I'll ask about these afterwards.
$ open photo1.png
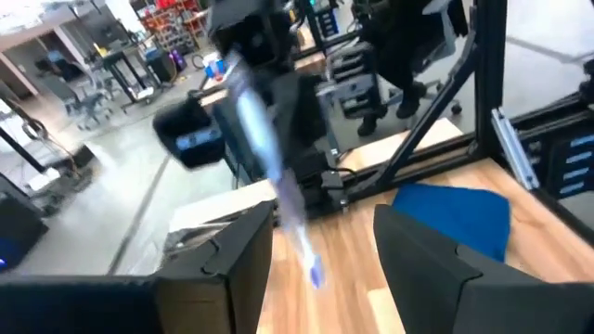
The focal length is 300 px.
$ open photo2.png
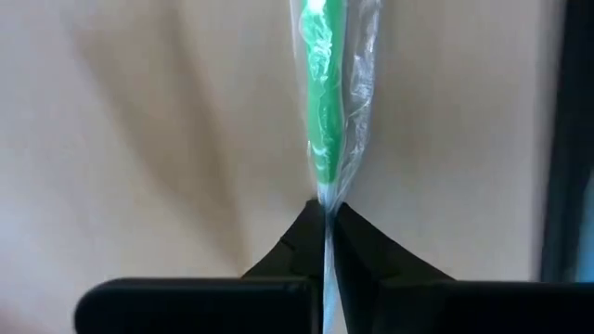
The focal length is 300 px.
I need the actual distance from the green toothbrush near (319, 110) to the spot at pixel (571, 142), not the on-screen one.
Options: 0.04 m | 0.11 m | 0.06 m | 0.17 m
0.11 m
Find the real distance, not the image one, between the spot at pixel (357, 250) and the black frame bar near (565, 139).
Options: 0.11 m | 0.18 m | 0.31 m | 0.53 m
0.11 m
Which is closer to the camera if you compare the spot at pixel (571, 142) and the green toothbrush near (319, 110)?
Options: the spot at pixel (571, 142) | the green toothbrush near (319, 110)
the green toothbrush near (319, 110)
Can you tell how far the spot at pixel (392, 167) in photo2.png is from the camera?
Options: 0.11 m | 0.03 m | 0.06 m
0.11 m
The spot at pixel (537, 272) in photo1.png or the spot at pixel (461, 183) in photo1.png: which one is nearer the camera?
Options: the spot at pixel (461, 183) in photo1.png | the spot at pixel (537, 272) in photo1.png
the spot at pixel (537, 272) in photo1.png
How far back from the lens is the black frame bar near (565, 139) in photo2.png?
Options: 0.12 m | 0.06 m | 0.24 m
0.12 m
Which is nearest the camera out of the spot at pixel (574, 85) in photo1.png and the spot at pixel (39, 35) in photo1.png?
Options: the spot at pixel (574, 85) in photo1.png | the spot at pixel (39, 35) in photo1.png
the spot at pixel (574, 85) in photo1.png
